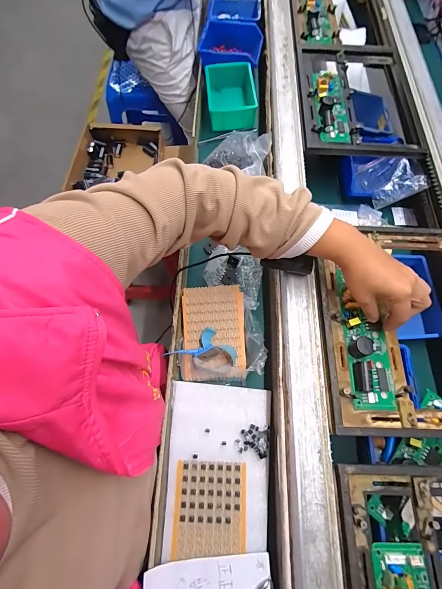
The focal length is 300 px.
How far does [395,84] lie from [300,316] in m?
0.633

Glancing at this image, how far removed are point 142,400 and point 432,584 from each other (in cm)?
35.7

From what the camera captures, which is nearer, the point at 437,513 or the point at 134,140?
the point at 437,513

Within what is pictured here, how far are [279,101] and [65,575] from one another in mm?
715

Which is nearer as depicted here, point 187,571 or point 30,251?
point 30,251

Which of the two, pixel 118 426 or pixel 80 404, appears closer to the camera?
pixel 80 404

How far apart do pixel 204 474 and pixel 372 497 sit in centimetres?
22.4

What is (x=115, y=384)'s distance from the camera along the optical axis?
0.869ft

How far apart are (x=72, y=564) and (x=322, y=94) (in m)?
0.790

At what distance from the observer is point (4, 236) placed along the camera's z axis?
0.632ft

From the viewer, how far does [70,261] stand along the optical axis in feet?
0.721

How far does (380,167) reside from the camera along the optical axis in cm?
64.1

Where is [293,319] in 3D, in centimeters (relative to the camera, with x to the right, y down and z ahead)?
(9.8, 3.4, 40.3)

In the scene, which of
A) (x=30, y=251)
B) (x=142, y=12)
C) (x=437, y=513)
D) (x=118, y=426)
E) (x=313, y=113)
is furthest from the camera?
(x=142, y=12)

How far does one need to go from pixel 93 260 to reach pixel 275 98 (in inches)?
20.86

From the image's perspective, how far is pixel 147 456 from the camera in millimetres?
301

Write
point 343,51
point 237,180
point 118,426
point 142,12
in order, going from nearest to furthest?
point 118,426, point 237,180, point 343,51, point 142,12

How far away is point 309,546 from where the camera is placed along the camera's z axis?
30.9cm

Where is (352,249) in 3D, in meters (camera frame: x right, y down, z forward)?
(0.152, -0.052, 0.345)

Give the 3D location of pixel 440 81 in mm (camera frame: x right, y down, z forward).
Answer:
(646, -628, 885)

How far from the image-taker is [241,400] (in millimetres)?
414

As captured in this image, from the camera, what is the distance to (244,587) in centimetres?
33.8

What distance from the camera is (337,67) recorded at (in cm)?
66.4
